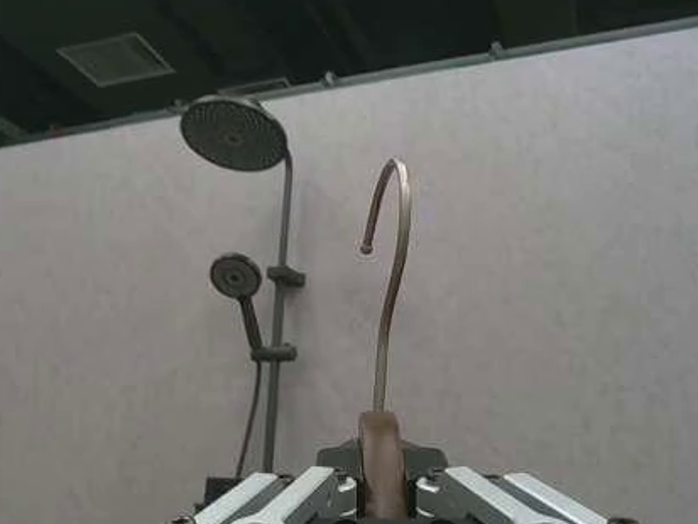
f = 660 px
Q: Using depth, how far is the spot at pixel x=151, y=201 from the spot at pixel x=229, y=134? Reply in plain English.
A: Best guess: 0.61 metres.
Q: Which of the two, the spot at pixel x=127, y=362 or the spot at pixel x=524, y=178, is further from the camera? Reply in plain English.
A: The spot at pixel x=127, y=362, I'd say.
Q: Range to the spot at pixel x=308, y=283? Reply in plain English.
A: The spot at pixel x=308, y=283 sits about 1.66 metres away.
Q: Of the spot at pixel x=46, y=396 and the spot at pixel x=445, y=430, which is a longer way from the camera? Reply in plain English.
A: The farther one is the spot at pixel x=46, y=396.
